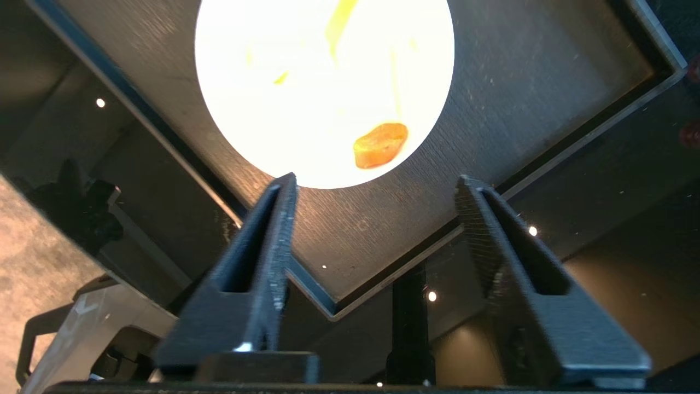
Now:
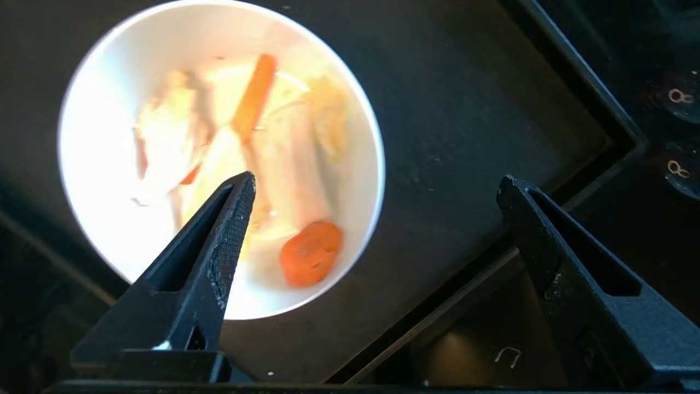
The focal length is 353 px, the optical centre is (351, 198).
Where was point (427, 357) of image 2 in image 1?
[463, 264]
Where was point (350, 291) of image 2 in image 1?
[402, 196]
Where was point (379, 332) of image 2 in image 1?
[423, 236]
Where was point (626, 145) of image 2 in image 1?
[665, 73]
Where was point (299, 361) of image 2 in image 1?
[351, 257]
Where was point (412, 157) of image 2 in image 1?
[469, 77]
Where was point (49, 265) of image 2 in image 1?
[150, 157]
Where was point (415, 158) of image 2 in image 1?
[472, 78]
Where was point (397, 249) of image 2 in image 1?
[448, 160]
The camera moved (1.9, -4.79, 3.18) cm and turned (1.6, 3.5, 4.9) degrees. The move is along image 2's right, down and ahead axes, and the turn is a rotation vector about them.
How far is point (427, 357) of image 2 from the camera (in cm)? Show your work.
In image 1: (463, 264)
Lens distortion: small
Corrected for the turn = (463, 264) rotated by (-1.6, -3.5, -4.9) degrees = (446, 264)
Disparity in y = 264 - 357 = -93 px
Pixels from centre = 264 - 198 = 66 px
Depth = (focal length * move down - pixels from centre * move ahead) / disparity = (353 * (-4.79) - 66 * 3.18) / (-93) = (-1690.87 - 209.88) / (-93) = -1900.75 / (-93) = 20.4 cm
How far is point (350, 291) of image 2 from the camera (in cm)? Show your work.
In image 1: (402, 196)
Lens distortion: small
Corrected for the turn = (402, 196) rotated by (-1.6, -3.5, -4.9) degrees = (380, 202)
Disparity in y = 202 - 291 = -89 px
Pixels from centre = 202 - 198 = 4 px
Depth = (focal length * move down - pixels from centre * move ahead) / disparity = (353 * (-4.79) - 4 * 3.18) / (-89) = (-1690.87 - 12.72) / (-89) = -1703.59 / (-89) = 19.1 cm
